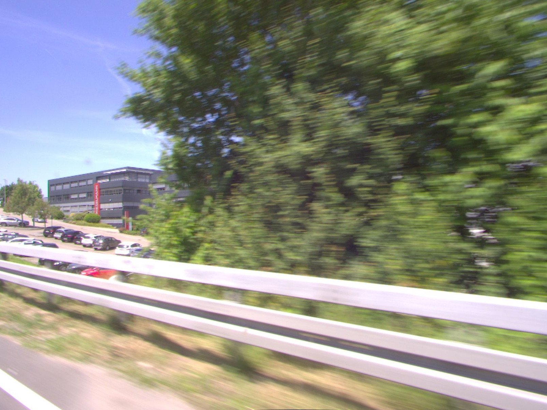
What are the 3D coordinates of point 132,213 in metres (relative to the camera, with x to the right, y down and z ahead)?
(-33.45, 1.93, 82.32)

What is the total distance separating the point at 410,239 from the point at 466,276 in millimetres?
1430

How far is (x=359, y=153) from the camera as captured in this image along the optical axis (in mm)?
5771

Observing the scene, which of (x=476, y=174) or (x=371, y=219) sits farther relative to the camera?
(x=371, y=219)

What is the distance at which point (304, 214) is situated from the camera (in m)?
6.26

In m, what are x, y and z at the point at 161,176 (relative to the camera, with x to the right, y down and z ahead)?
(-3.86, -0.93, 11.96)

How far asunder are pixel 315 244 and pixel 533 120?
381 cm

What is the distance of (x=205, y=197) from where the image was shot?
9.72m

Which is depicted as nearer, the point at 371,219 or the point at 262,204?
the point at 371,219

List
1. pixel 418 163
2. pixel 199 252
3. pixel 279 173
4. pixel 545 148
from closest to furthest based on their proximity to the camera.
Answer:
pixel 545 148, pixel 418 163, pixel 279 173, pixel 199 252

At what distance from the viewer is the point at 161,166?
1173cm

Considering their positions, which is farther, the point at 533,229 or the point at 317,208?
the point at 317,208

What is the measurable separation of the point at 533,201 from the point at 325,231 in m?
3.14

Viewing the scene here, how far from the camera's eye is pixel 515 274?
4908 mm

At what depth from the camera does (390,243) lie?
5.21 meters

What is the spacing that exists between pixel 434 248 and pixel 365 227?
234 cm

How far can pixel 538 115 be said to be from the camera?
4.70 meters

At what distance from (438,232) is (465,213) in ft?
1.98

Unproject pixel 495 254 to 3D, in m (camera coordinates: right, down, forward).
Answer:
(3.52, 0.76, 5.10)

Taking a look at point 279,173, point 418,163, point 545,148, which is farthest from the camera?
point 279,173

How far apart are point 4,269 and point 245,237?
13.2ft

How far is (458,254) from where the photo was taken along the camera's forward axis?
5.26 m

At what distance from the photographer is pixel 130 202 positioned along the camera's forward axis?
269 feet
